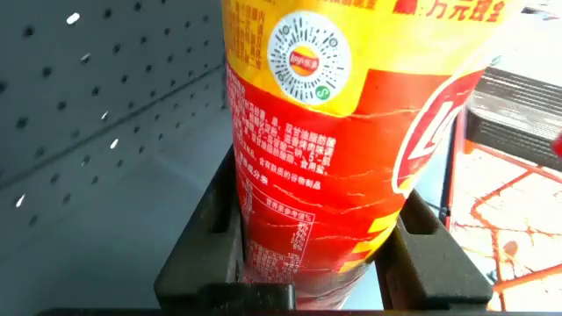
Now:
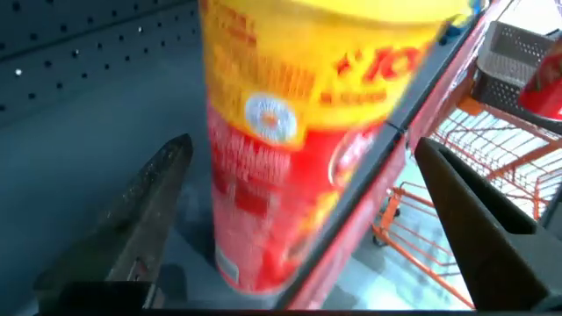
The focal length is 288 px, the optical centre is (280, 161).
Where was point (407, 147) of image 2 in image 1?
[450, 227]
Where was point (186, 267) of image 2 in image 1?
out of view
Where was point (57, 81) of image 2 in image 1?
[31, 216]
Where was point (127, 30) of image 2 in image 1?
[120, 133]
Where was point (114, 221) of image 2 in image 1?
on the gripper
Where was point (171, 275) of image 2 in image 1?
out of view
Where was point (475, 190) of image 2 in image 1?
on the gripper
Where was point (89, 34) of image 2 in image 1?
[73, 151]
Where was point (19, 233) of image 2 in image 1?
out of view
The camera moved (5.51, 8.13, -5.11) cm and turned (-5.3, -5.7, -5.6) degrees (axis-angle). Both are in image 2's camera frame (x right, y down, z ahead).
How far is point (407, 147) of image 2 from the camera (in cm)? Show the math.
In image 1: (450, 227)
Lens distortion: small
Corrected for the turn = (450, 227) rotated by (5.3, 5.7, 5.6) degrees = (481, 221)
Parallax in x = 481 - 407 = 74 px
Pixels from centre = 481 - 280 = 201 px
Depth = (focal length · move right - pixels from centre · move ahead) / parallax = (288 · 5.51 - 201 · (-5.11)) / 74 = (1586.88 - (-1027.11)) / 74 = 2613.99 / 74 = 35.3 cm
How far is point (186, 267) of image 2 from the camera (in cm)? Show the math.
In image 1: out of view, so can't triangulate
Depth by eye ≈ 20.3 cm
